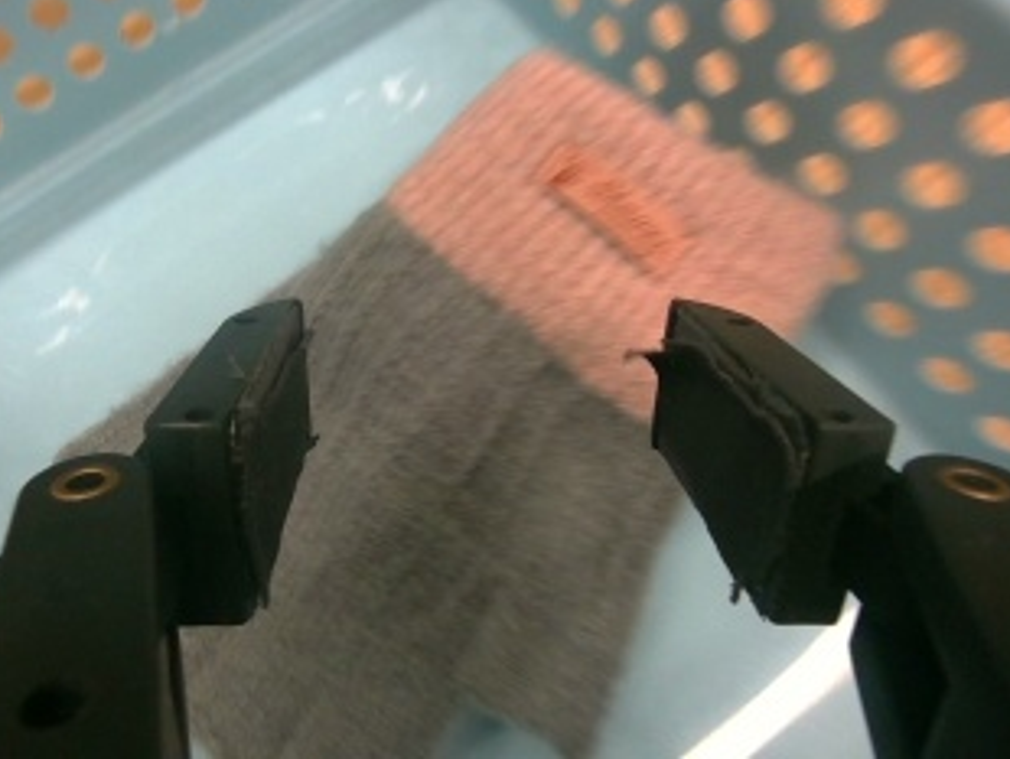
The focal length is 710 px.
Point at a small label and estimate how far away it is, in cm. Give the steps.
Location: (591, 190)
Opposite edges: (598, 227), (634, 184)
Apparent size = √((634 - 598)² + (227 - 184)²) = 56 px
Physical size ≈ 1.3 cm
Depth = focal length · physical size / apparent size = 710 · 1.3 / 56 = 16.5 cm
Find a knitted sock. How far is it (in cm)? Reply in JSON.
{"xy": [487, 500], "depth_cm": 15.8}
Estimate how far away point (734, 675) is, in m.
0.15
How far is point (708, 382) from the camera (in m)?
0.09
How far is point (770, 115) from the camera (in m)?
0.14
